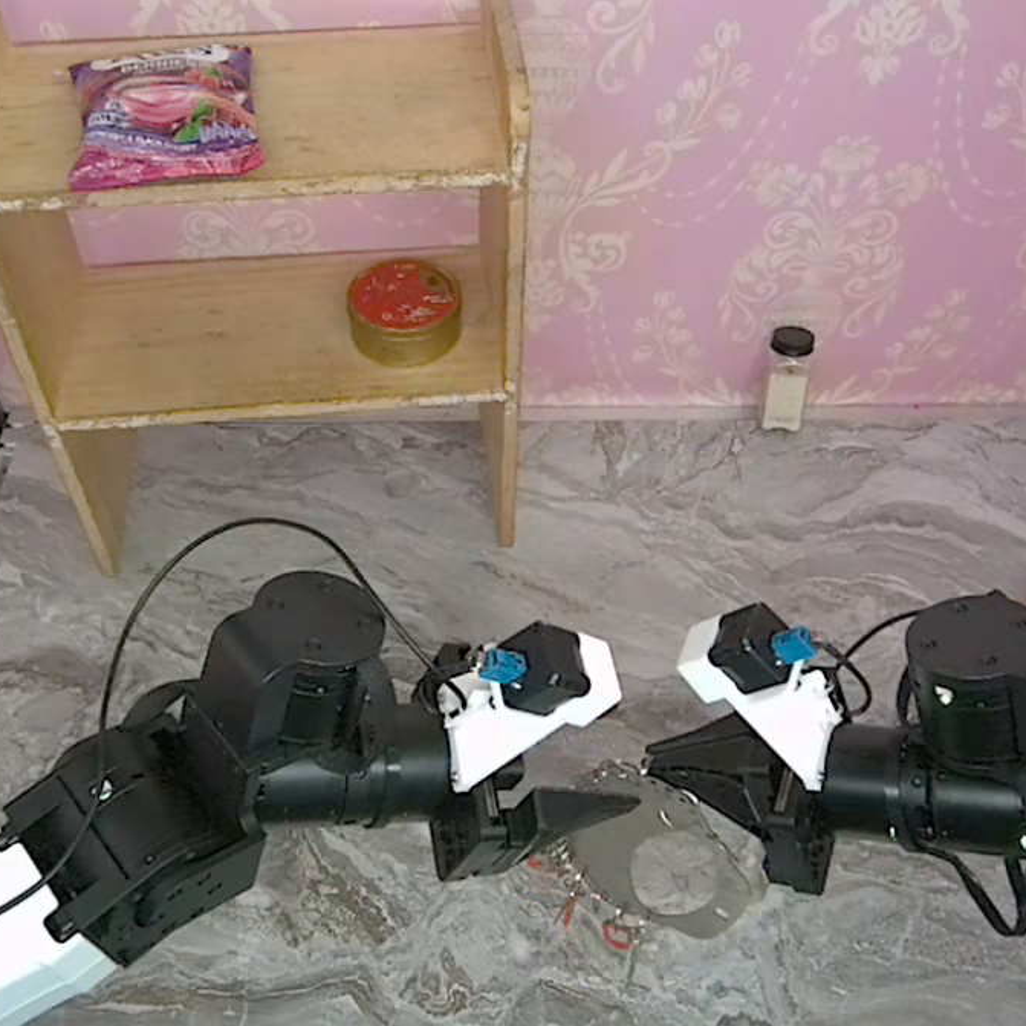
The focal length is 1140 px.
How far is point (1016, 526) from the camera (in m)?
1.137
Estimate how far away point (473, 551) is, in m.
1.119
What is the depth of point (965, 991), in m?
0.847
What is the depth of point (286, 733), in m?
0.474
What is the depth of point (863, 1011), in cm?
83.8
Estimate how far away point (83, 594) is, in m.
1.090
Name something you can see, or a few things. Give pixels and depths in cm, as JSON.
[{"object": "wooden two-tier shelf", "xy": [110, 352], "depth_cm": 99.0}, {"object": "red gold round tin", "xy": [402, 315], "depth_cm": 96.5}, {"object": "spice jar black lid", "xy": [789, 346], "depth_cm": 117.3}]
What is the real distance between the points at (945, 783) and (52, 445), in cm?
74.3
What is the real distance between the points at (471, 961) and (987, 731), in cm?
50.1
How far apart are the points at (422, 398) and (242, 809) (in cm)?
53.1
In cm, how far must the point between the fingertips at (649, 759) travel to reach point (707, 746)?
5.0
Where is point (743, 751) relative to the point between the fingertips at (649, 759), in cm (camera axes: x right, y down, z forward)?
3.8, -1.7, -6.4
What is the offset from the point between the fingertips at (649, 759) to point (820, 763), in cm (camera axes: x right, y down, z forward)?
7.2, -1.4, -7.9
